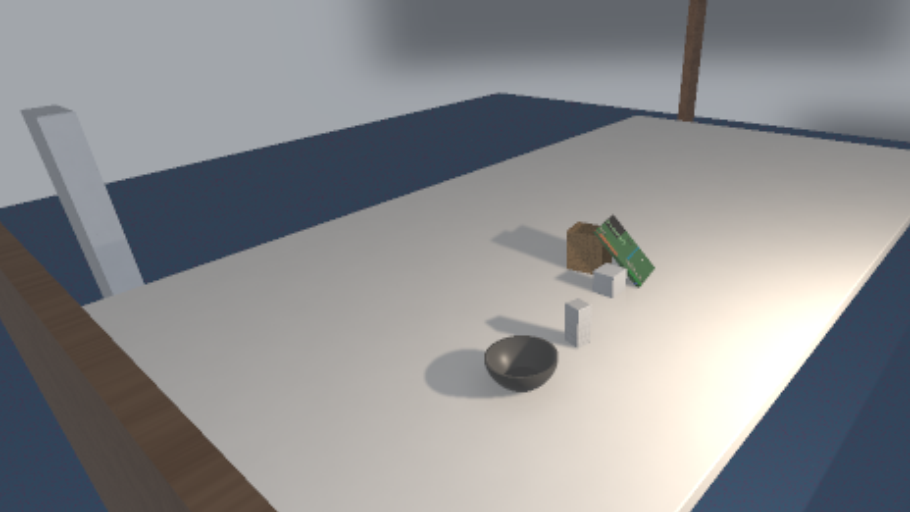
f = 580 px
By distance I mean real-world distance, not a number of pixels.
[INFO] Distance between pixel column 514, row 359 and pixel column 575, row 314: 9.8 cm
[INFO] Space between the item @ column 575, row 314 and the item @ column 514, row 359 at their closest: 5.3 cm
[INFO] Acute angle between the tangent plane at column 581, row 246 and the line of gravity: 0 degrees
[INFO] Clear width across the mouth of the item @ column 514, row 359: 8.4 cm
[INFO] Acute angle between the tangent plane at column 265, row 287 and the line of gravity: 90 degrees
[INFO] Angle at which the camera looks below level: 24 degrees
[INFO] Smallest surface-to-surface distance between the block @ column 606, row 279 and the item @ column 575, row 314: 11.7 cm
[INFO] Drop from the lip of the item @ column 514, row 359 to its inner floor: 3.4 cm
